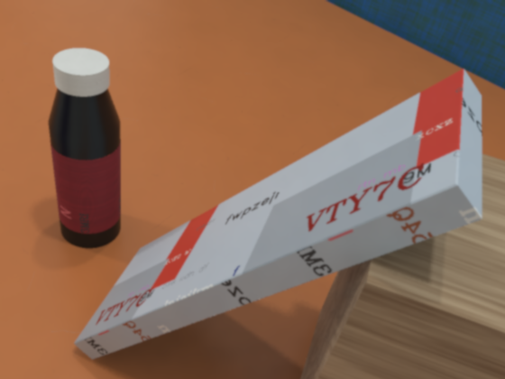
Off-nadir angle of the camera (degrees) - 50 degrees
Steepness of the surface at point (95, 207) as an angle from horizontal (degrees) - 90 degrees
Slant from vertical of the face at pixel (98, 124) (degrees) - 17 degrees
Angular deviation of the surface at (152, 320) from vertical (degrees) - 0 degrees
